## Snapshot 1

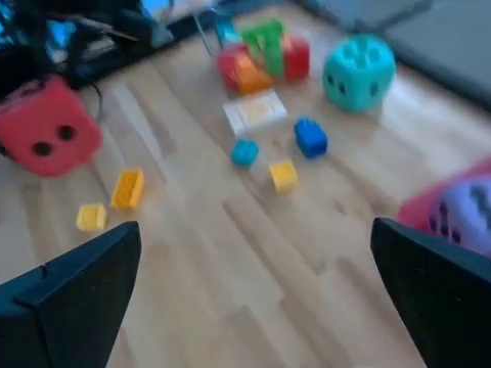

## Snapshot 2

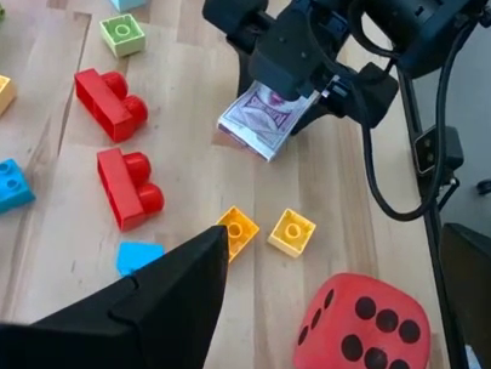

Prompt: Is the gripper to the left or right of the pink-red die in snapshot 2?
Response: left

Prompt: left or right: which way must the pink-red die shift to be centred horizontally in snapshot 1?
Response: right

